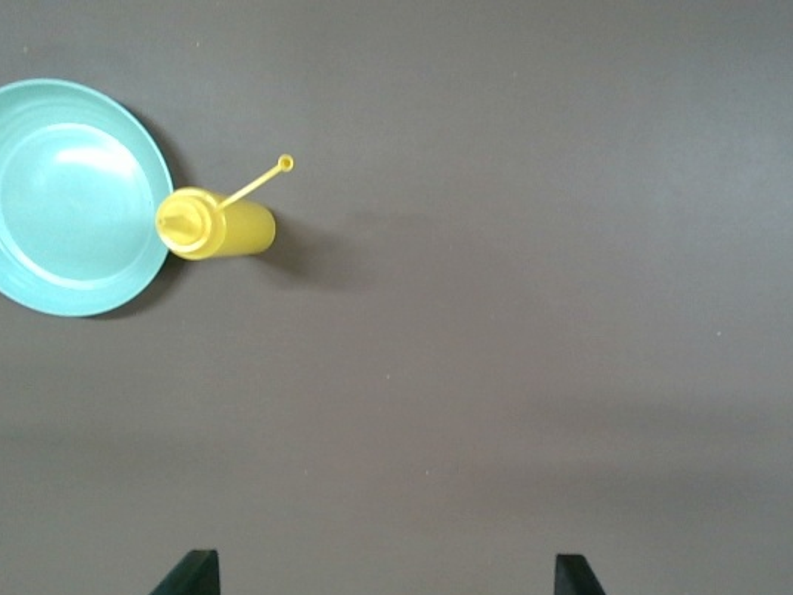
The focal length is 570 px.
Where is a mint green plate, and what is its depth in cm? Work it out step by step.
Pixel: (56, 194)
Endpoints: (62, 80), (62, 316)
Size in pixels = 316 - 80 = 236 px
Real size ≈ 20.0 cm
Distance from the camera = focal length × real size / size in pixels = 570 × 20.0 / 236 = 48.3 cm
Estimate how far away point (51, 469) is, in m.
0.569
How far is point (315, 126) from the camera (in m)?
0.508
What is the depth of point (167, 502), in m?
0.578
